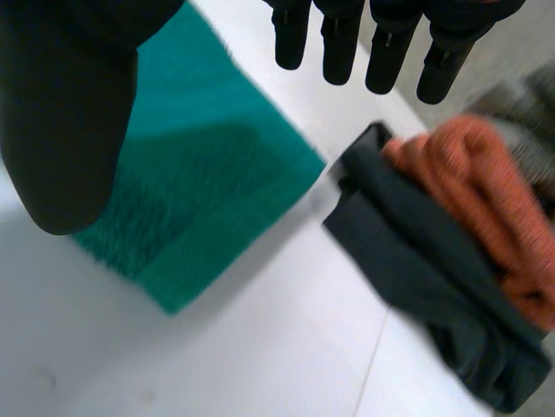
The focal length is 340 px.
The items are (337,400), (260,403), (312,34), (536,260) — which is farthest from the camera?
(312,34)

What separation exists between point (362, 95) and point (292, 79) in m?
0.16

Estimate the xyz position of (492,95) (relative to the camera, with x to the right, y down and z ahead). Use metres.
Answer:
(0.153, -0.077, 0.237)

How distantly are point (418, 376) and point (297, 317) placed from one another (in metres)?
0.11

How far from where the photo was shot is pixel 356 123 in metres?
0.39

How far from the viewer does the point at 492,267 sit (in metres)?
0.24

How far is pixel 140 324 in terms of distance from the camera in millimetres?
135

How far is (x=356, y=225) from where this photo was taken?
0.804 ft

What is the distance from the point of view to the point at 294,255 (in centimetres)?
21.2

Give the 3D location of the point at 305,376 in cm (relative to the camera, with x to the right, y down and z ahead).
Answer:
(1.6, 8.7, 17.3)

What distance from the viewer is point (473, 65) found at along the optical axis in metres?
0.56

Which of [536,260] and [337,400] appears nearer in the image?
[337,400]

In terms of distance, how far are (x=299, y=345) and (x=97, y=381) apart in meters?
0.10

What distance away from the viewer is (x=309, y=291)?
0.20 metres

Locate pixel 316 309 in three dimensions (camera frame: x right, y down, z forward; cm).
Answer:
(2.5, 6.1, 20.1)

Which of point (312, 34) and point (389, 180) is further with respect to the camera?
point (312, 34)

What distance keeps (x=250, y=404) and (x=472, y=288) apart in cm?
18.1

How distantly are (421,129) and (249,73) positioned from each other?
0.41 metres

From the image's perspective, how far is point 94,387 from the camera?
115mm

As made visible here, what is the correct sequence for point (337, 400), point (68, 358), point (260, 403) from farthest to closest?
point (337, 400)
point (260, 403)
point (68, 358)

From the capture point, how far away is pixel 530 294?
0.24 m

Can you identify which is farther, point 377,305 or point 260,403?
point 377,305
